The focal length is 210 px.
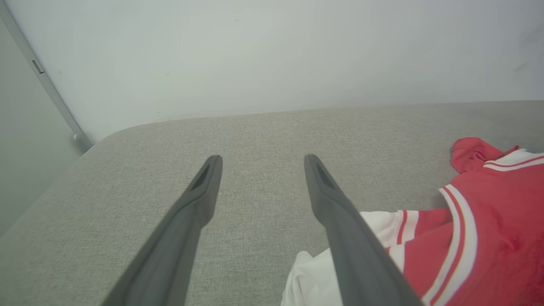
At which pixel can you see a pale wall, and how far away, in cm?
[272, 55], 54.1 cm

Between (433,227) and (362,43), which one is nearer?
(433,227)

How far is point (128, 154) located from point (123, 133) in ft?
0.392

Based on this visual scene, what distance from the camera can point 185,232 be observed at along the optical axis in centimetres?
6.8

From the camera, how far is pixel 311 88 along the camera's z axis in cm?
59.6

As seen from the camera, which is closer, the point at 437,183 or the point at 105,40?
the point at 437,183

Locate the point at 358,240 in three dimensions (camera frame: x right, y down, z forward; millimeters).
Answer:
(26, 28, 60)

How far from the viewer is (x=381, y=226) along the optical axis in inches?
7.63

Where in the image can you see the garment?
(467, 238)

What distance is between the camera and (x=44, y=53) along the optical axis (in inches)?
20.08

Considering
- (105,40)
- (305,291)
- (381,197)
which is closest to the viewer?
(305,291)

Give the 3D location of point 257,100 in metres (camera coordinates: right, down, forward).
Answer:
(-0.039, -0.136, 0.610)

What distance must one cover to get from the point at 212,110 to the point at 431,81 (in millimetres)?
657

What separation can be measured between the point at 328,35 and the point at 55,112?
78.5cm

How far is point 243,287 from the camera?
0.165 m

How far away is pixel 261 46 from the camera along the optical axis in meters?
0.527

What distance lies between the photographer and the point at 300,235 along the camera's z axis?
0.646 feet

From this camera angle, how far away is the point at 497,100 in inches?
25.04

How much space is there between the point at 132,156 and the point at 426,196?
40.7 centimetres
